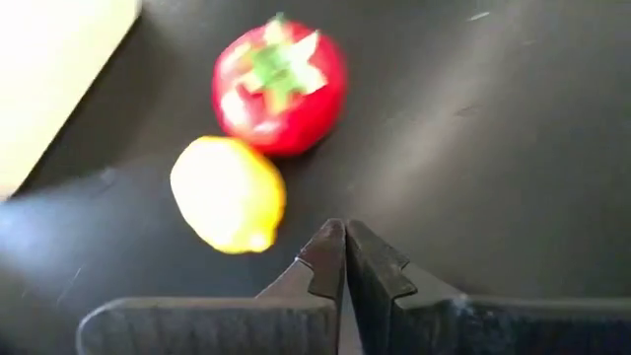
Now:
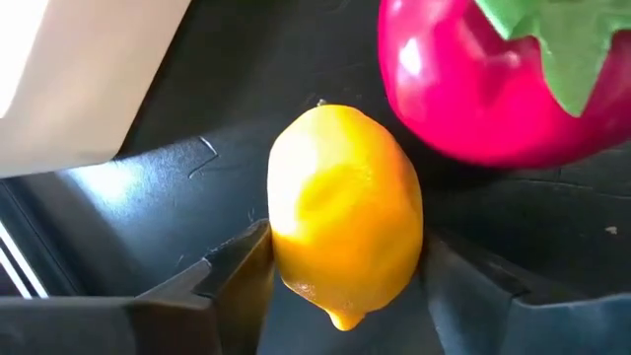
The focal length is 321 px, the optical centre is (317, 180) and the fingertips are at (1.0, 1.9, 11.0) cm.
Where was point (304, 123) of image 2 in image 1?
[197, 146]
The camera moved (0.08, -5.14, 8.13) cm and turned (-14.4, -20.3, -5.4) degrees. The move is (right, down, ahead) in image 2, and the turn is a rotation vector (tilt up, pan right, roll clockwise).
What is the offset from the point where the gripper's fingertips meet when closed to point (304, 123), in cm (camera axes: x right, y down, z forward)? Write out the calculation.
Match in image 1: (197, 146)
Lens distortion: small
With the camera's turn undone = (197, 146) rotated by (14.4, 20.3, 5.4) degrees = (320, 59)
Parallax in y = 59 − 123 = -64 px
Pixels from centre = 59 − 180 = -121 px
Depth = (focal length × move down − pixels from centre × move ahead) / parallax = (321 × (-5.14) − (-121) × 8.13) / (-64) = (-1649.94 − (-983.73)) / (-64) = -666.21 / (-64) = 10.4 cm
Right of the camera = (x − centre x) × depth / focal length = (304 − 317) × 10.4 / 321 = -0.4 cm
Down from the camera = (y − centre y) × depth / focal length = (123 − 180) × 10.4 / 321 = -1.8 cm
Offset = (right, down, depth) − fingertips = (-0.4, -1.8, 10.4) − (1.0, 1.9, 11.0) = (-1.4, -3.7, -0.6) cm
Is that point where the fingertips would close? no
